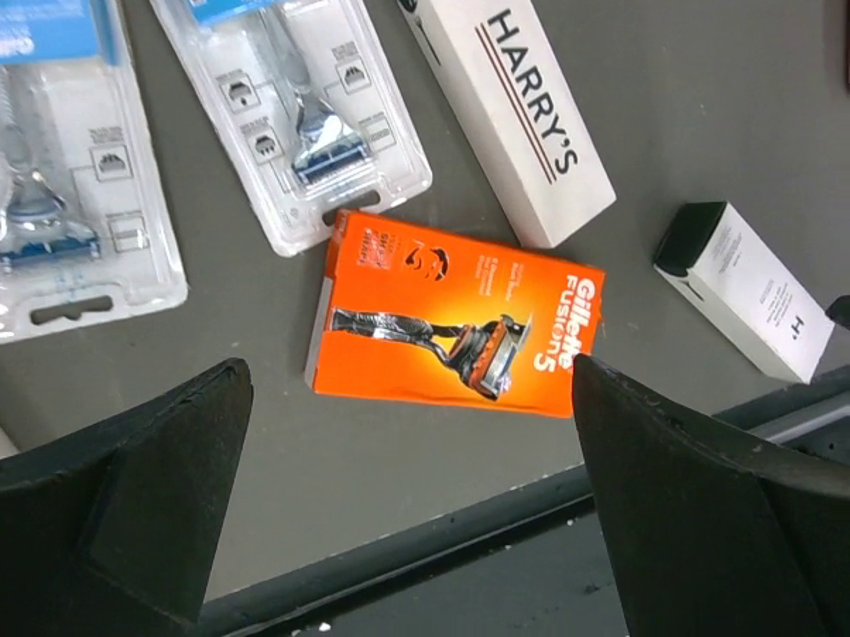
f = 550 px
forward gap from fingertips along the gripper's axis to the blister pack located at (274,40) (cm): 19.7
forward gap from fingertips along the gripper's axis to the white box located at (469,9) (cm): 22.3
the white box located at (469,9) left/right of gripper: right
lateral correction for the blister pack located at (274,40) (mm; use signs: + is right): -69
